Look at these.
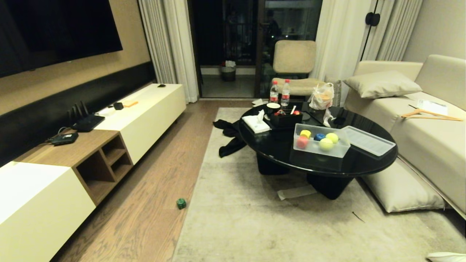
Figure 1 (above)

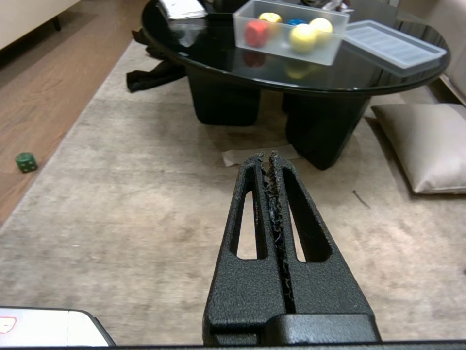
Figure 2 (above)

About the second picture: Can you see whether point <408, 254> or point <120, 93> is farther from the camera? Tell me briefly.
I think point <120, 93>.

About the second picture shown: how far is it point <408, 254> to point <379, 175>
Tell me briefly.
roughly 12.4 inches

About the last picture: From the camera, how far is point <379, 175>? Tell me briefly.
Point <379, 175> sits about 42.9 inches away.

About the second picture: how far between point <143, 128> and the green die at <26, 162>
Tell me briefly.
15.5 inches

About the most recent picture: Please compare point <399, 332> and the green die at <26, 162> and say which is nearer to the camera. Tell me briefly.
Pretty sure it's point <399, 332>.

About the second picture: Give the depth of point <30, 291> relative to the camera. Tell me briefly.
Roughly 28.6 inches from the viewpoint.

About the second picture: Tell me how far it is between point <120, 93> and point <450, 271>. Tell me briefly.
Roughly 53.2 inches in a straight line.

